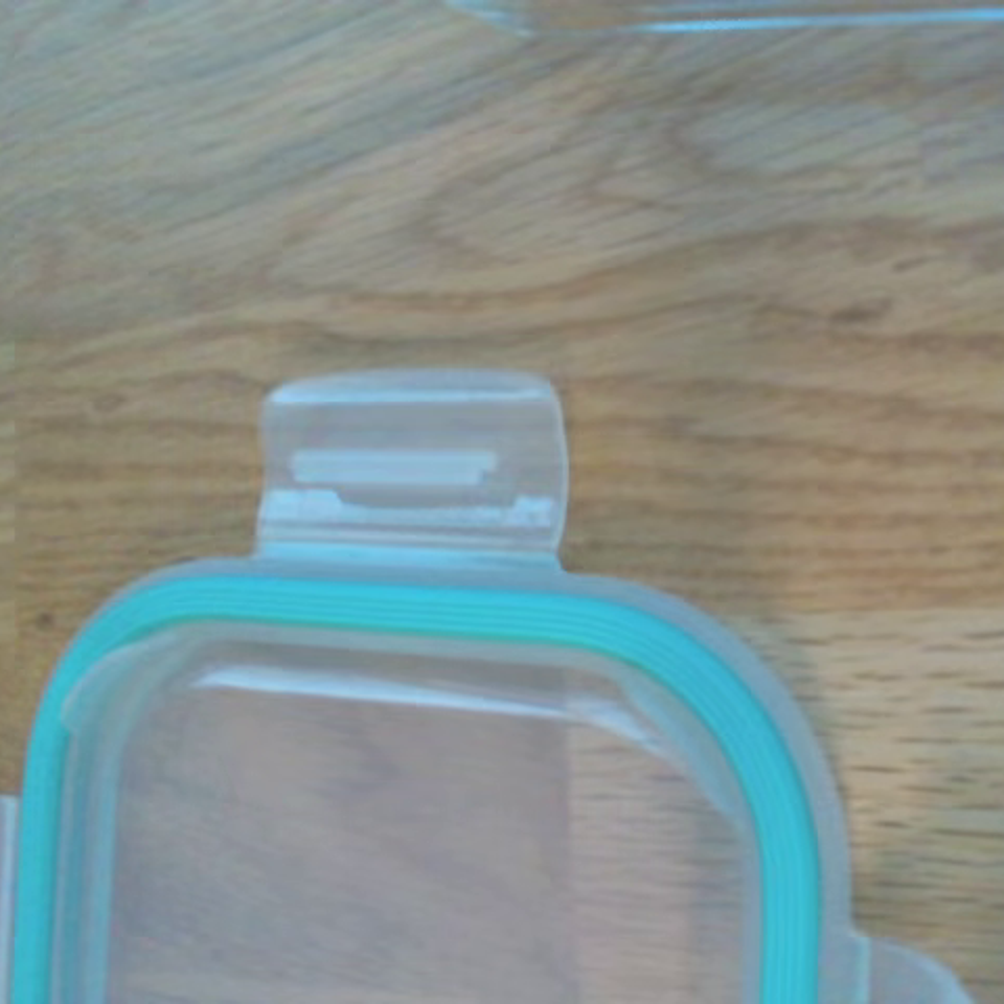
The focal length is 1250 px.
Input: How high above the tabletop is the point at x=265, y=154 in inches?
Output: around 0.0 inches
